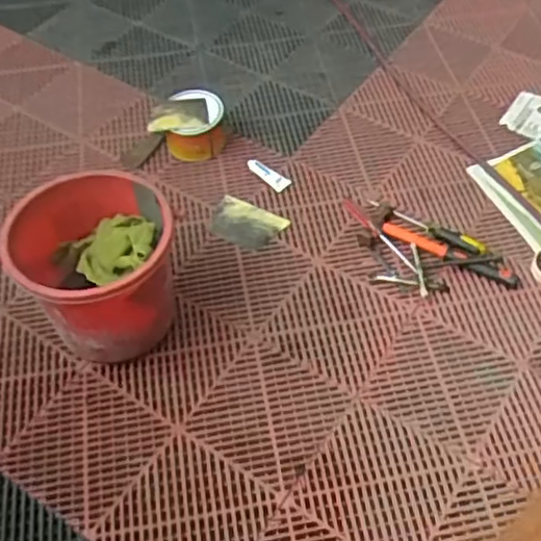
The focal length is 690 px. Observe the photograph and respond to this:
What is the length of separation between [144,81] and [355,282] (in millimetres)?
920

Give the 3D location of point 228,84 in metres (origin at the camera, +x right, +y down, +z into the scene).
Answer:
(-0.106, -0.468, 1.744)

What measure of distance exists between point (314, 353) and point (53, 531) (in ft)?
1.572

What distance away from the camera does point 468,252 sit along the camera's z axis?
1245 millimetres

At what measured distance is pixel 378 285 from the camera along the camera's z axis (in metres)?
1.229

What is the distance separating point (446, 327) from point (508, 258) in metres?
0.188

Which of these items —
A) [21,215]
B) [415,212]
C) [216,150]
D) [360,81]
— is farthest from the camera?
[360,81]

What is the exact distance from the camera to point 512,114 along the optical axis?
4.908 ft

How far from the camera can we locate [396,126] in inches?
59.84

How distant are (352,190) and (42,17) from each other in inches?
51.26

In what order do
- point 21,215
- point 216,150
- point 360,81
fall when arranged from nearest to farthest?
point 21,215 → point 216,150 → point 360,81

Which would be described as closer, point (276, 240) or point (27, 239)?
point (27, 239)

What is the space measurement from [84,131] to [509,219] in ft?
3.211

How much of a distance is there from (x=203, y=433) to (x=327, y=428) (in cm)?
19.5

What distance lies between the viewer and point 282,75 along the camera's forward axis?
5.575 ft

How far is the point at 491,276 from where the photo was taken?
4.007 feet

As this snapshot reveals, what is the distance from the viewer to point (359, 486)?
1009 millimetres

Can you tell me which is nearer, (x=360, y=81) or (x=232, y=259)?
(x=232, y=259)

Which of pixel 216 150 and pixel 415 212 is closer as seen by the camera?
pixel 415 212

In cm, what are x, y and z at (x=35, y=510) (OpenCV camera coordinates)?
(-35.0, 35.8, 104.3)

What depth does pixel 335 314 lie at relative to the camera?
1.209m

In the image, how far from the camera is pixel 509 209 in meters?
1.325

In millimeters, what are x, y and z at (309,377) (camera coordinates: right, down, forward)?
(65, 176, 1137)
